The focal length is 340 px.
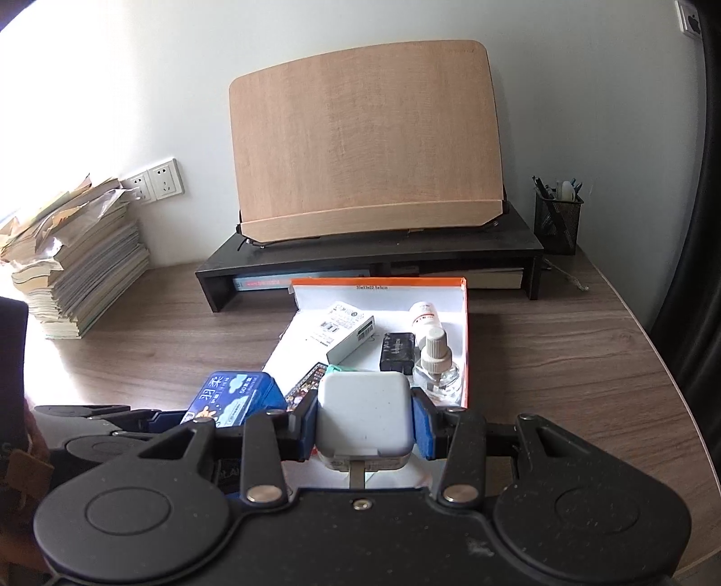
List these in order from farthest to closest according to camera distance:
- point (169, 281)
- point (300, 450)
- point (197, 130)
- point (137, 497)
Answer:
point (169, 281) > point (197, 130) > point (300, 450) > point (137, 497)

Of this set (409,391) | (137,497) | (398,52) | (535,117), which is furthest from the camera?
(535,117)

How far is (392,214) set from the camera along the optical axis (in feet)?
1.423

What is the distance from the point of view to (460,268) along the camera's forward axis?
426 millimetres

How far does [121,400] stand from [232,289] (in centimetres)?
26.3

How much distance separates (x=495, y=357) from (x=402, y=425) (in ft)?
0.857

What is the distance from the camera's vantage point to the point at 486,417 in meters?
0.284

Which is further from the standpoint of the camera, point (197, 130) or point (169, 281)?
point (169, 281)

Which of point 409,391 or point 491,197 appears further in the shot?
point 491,197

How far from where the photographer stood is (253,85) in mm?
403

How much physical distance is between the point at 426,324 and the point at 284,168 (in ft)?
0.994

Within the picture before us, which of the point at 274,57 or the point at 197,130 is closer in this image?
the point at 274,57

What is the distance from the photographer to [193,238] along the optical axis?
2.243 ft

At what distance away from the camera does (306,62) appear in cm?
37.9

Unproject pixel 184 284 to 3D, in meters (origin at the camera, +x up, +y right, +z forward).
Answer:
(0.064, -0.366, 0.621)

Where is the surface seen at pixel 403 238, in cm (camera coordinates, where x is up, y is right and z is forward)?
(10.3, 5.5, 43.6)

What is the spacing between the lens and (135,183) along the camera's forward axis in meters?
0.607

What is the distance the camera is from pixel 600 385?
279 mm

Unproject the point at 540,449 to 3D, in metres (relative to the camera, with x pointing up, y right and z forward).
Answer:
(-0.032, 0.042, 0.068)

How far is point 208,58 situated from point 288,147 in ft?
1.007

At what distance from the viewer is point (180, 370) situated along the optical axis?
40.3 centimetres

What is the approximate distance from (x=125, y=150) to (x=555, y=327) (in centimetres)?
90.7

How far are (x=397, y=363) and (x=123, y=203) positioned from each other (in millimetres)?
750
